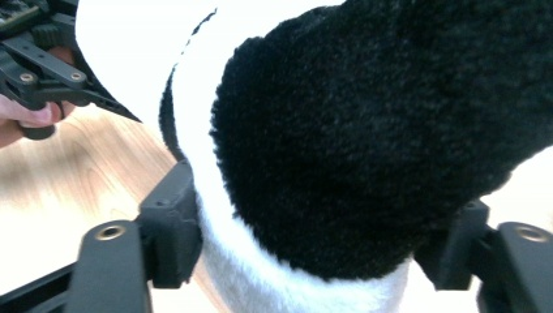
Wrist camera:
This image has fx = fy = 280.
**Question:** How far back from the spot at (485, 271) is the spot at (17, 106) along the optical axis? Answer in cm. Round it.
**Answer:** 13 cm

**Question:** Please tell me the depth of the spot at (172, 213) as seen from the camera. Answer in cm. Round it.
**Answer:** 7 cm

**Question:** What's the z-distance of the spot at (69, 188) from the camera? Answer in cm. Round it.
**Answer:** 26 cm

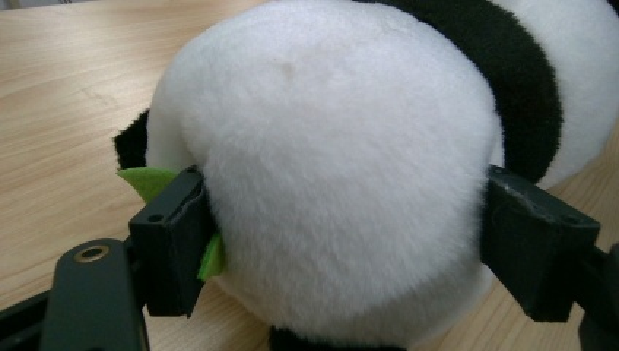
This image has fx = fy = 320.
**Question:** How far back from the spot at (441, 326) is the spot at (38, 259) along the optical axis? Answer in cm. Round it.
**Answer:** 5 cm

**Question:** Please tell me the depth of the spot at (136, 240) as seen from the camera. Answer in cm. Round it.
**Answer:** 7 cm

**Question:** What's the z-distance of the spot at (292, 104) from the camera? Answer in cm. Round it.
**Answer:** 8 cm

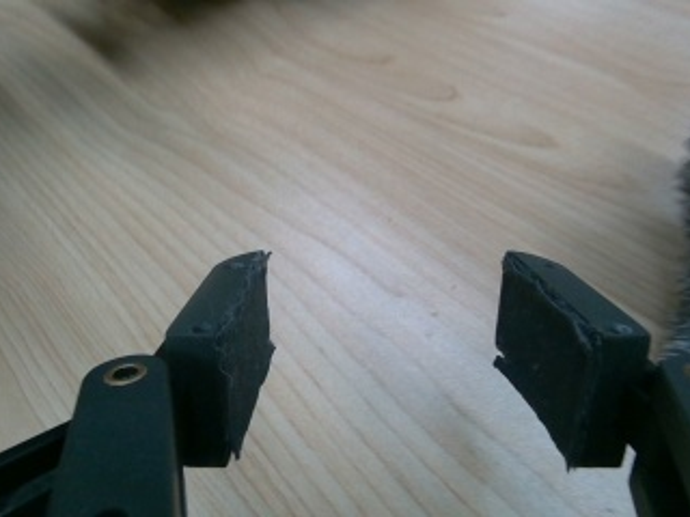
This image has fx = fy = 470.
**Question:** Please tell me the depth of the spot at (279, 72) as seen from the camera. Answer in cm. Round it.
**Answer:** 24 cm

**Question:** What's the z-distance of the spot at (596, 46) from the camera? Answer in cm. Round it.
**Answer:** 22 cm

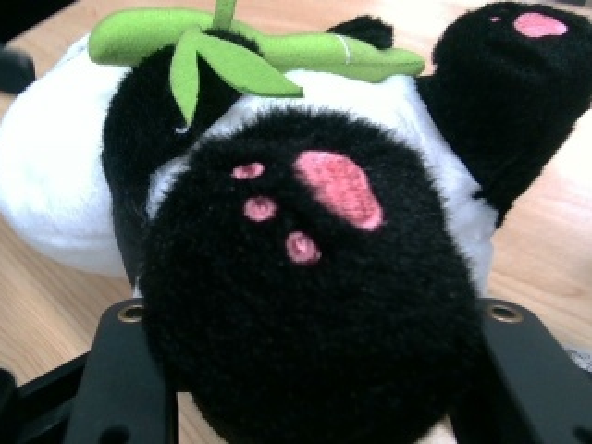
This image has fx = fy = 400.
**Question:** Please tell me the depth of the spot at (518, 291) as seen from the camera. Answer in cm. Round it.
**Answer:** 21 cm

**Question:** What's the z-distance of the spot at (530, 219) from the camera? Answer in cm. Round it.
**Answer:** 23 cm

